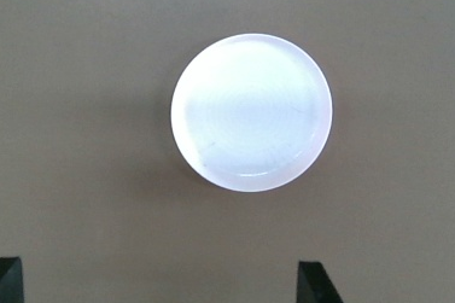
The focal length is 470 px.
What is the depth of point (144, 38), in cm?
53.7
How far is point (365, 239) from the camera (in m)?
0.580
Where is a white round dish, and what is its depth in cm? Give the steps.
Position in the image: (252, 97)
Edge pixels: (194, 169), (308, 56)
Size in pixels = sqrt((308 - 194)^2 + (169 - 56)^2) = 161 px
True size ≈ 18.5 cm
Distance from the camera = focal length * true size / size in pixels = 470 * 18.5 / 161 = 54.0 cm
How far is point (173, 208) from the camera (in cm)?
57.2
